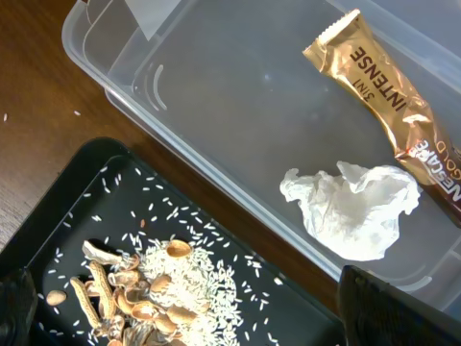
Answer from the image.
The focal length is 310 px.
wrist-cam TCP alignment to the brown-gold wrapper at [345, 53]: 12cm right / 5cm up
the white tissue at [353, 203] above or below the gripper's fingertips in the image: Above
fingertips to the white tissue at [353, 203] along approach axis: 10cm
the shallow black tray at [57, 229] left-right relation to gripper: Left
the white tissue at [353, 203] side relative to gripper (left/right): Right
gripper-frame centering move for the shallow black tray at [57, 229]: 12cm left / 9cm down
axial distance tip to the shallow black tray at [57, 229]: 16cm
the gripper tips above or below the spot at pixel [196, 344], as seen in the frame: Above
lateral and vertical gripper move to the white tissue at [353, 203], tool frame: 11cm right / 3cm down
